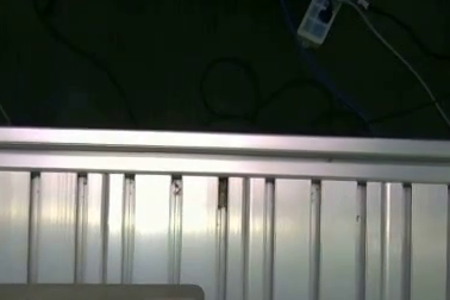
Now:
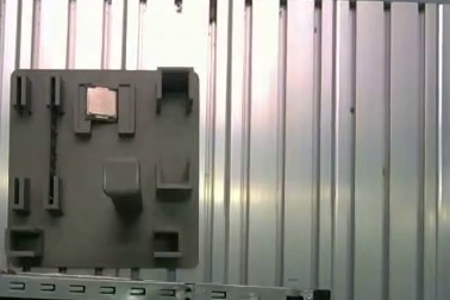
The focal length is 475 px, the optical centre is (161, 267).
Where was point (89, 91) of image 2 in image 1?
out of view
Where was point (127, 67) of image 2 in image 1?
[109, 274]
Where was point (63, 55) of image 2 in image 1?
[23, 260]
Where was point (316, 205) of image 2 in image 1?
out of view
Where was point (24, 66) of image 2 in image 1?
out of view
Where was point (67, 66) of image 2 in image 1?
[28, 274]
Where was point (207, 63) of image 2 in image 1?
[215, 269]
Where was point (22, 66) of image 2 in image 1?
out of view
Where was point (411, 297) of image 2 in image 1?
out of view
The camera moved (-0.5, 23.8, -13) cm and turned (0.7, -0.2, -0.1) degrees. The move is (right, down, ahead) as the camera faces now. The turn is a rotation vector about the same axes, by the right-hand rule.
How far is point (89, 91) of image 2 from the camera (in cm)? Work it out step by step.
In image 1: out of view, so can't triangulate
Depth by eye ≈ 50.8 cm
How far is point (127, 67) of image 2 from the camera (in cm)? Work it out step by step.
In image 1: (109, 274)
Lens distortion: small
Without the rotation = (109, 274) rotated by (-0.7, 0.2, 0.1) degrees = (111, 280)
Parallax in y = 280 - 67 = 213 px
Pixels from centre = 280 - 267 = 13 px
Depth = (focal length · move down - pixels from centre · move ahead) / parallax = (475 · 23.8 - 13 · (-13)) / 213 = (11305 - (-169)) / 213 = 11474 / 213 = 53.9 cm
